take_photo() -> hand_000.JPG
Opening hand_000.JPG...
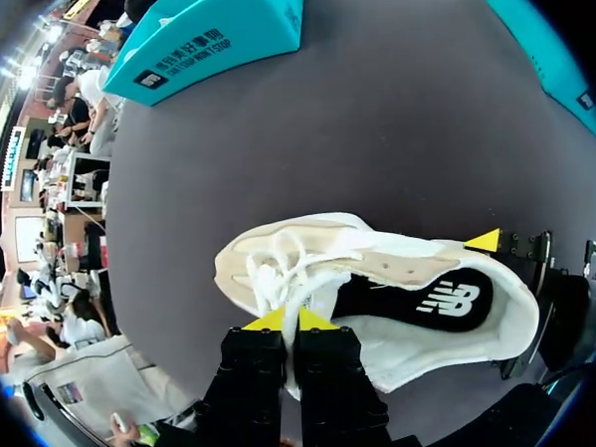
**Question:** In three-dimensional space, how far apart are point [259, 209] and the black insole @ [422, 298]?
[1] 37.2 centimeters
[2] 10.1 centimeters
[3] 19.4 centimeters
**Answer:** 3

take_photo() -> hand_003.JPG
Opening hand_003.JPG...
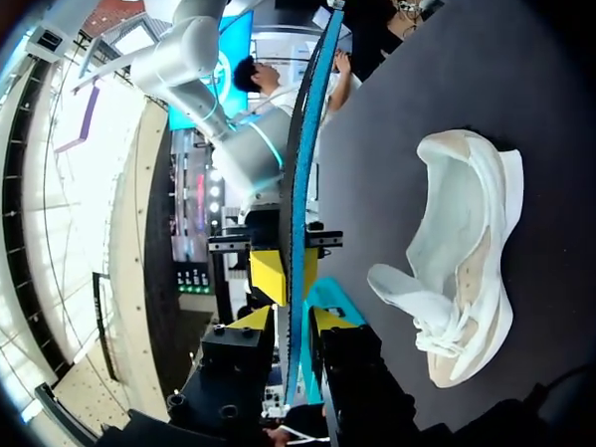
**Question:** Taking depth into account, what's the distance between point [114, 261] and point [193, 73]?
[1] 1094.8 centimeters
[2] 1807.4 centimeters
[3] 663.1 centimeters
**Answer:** 3

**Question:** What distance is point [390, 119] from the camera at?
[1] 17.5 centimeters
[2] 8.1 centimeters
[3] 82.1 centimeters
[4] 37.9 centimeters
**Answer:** 4

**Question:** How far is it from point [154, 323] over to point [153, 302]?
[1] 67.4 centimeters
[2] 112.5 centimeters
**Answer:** 1

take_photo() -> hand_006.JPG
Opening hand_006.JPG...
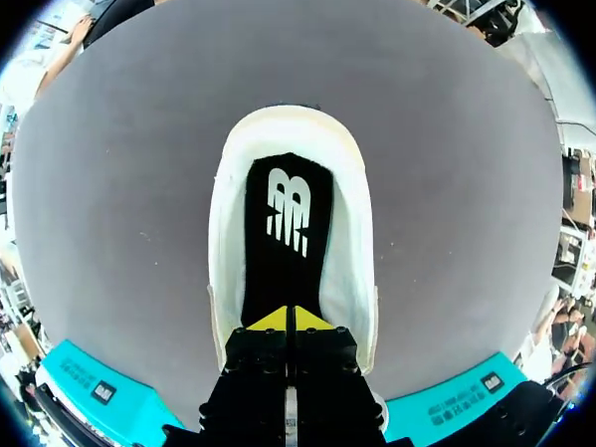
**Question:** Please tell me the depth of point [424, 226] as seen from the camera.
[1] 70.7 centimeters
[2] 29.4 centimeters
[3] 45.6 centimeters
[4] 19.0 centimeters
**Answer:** 4

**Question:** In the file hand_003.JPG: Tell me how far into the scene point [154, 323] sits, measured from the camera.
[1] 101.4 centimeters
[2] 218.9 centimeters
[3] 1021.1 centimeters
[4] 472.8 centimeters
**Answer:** 4

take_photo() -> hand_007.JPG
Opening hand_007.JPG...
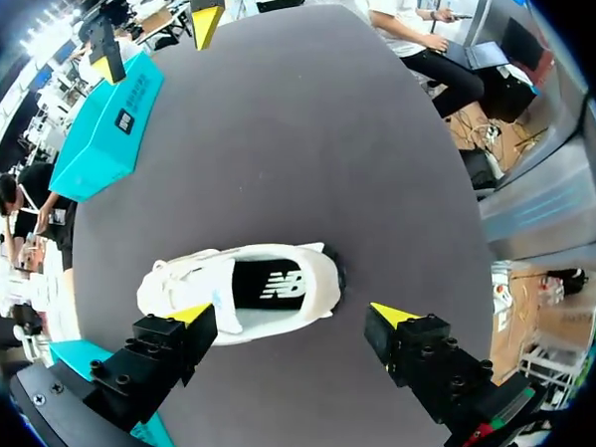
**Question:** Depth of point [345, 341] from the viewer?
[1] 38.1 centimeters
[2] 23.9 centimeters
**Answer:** 2

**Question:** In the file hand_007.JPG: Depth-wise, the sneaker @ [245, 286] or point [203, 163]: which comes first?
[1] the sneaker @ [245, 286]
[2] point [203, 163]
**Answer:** 1

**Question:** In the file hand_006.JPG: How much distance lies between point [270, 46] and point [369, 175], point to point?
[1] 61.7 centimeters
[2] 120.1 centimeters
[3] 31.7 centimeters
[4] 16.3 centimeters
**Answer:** 4

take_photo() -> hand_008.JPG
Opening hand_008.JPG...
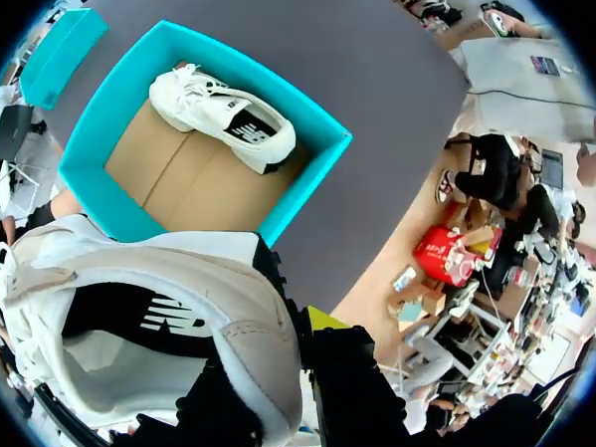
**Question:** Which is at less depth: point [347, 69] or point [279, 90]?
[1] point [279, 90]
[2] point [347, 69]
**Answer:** 1

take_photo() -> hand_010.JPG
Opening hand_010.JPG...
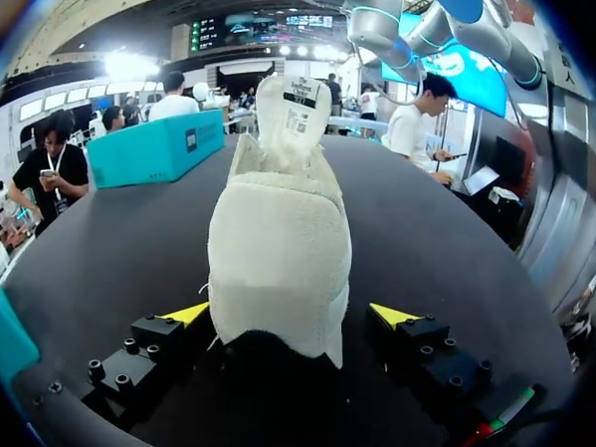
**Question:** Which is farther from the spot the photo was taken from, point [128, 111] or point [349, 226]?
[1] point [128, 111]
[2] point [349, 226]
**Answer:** 1

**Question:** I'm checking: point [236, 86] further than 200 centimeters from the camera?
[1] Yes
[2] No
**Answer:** 1

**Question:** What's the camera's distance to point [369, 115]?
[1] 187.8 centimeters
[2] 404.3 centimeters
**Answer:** 2

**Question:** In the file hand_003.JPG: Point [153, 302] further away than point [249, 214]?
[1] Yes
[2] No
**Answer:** 1

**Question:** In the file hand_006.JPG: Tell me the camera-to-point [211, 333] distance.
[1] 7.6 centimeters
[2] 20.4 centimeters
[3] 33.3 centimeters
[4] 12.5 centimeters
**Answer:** 2

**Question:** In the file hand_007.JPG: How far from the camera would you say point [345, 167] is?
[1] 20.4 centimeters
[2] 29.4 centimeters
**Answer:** 2

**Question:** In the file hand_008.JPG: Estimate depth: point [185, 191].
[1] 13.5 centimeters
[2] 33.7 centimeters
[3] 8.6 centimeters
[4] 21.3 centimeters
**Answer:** 2

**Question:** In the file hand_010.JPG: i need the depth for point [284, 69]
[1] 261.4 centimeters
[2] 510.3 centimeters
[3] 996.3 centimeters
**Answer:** 2

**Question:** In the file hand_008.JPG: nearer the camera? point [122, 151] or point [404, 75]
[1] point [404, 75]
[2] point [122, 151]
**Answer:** 2

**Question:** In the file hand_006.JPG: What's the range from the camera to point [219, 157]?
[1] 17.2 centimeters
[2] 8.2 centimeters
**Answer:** 1

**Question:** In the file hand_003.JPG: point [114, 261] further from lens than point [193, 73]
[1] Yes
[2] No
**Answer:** 1

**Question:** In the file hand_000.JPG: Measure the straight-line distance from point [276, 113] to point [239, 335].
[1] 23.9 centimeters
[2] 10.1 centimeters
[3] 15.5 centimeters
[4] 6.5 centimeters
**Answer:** 1

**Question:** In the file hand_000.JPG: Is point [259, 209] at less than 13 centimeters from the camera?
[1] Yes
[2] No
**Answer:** 2

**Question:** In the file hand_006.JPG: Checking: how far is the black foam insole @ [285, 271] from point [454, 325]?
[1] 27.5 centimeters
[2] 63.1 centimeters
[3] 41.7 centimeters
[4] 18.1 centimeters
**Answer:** 1

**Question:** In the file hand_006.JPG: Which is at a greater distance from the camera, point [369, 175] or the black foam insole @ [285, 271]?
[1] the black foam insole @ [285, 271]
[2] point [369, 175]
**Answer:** 2

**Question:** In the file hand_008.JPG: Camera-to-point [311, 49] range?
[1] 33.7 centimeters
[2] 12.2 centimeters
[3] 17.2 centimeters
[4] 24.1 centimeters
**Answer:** 1

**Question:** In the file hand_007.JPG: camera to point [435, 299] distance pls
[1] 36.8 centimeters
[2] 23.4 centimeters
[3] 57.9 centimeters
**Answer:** 2

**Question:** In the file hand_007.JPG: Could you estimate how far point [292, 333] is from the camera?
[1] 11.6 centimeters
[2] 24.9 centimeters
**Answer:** 2

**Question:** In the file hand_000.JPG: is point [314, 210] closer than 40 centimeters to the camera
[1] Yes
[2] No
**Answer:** 1

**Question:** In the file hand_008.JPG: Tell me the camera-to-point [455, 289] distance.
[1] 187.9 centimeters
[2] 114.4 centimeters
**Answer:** 2

